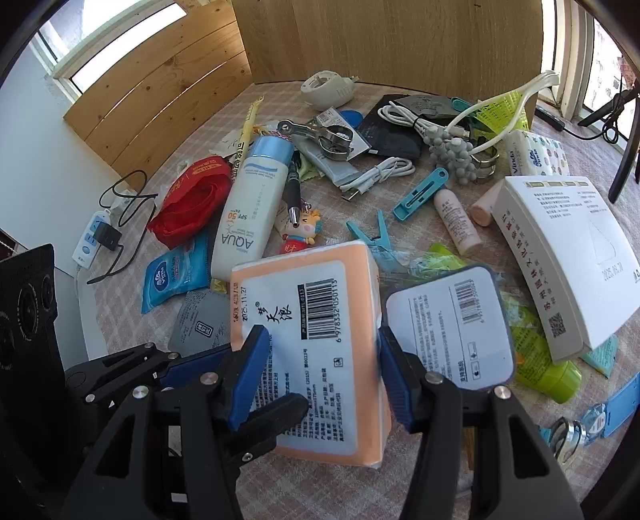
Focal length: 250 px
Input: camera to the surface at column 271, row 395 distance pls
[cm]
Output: about 10 centimetres
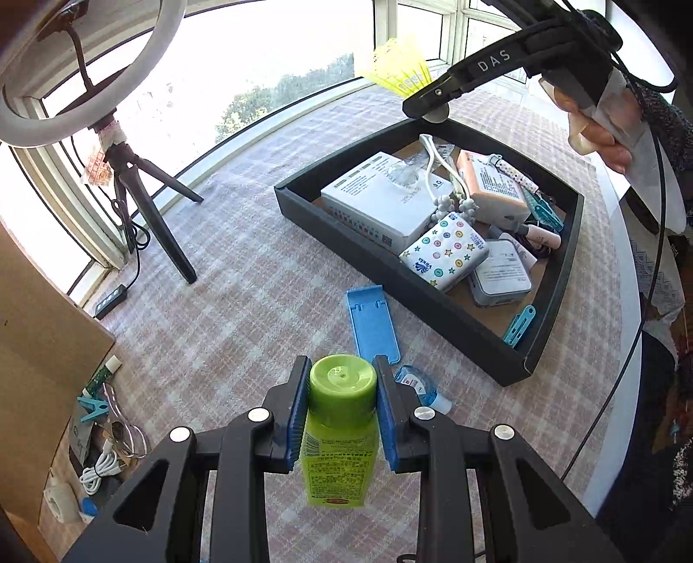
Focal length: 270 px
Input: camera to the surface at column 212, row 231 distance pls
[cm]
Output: about 32 centimetres
